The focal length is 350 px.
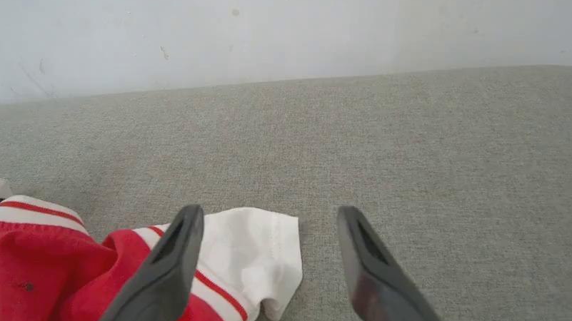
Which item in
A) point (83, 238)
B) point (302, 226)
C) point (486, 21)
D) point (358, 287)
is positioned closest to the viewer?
point (358, 287)

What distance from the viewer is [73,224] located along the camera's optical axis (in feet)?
0.59

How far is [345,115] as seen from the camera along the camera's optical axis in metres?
0.34

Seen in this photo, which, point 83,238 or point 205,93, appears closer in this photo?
point 83,238

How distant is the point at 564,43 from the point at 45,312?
0.61m

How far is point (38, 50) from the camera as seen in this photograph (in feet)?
1.81

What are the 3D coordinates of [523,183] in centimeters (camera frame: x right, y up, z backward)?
(16.6, -1.6, -25.1)

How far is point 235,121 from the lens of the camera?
0.35 meters

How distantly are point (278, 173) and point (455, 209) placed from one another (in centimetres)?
12.6

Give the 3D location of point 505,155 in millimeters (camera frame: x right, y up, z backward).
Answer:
(167, 3, -274)

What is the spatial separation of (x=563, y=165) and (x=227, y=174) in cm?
25.3

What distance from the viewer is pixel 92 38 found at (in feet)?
1.73

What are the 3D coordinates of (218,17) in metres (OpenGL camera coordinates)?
(-0.093, 0.198, -0.490)

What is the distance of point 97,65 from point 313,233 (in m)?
0.51

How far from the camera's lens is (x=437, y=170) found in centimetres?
26.5

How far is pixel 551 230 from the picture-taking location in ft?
0.72

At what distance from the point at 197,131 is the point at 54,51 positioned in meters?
0.39

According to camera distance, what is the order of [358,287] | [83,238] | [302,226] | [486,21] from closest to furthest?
[358,287] → [83,238] → [302,226] → [486,21]

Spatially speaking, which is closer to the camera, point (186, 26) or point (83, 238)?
point (83, 238)

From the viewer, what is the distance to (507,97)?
1.123ft

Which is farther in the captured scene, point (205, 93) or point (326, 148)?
point (205, 93)

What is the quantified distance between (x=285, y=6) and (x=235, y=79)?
0.455 ft

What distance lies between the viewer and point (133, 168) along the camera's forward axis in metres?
0.30
